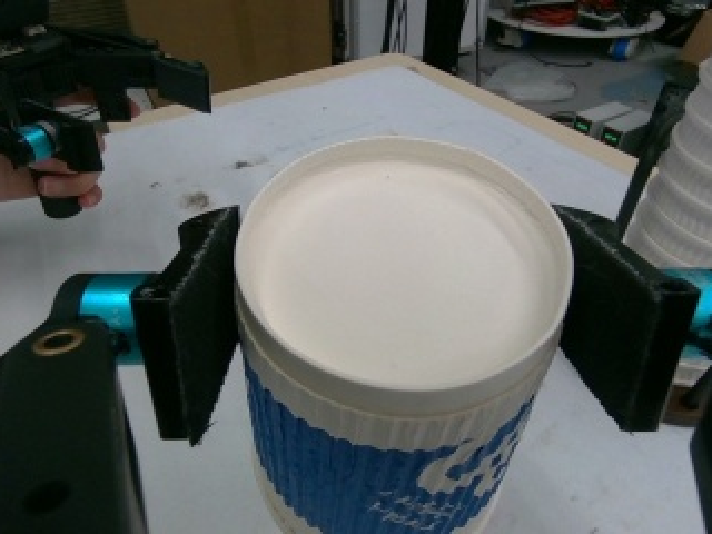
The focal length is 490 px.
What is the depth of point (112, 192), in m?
0.42
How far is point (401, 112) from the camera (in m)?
0.54
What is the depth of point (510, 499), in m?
0.22
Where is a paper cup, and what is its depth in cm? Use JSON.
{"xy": [403, 263], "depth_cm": 8.5}
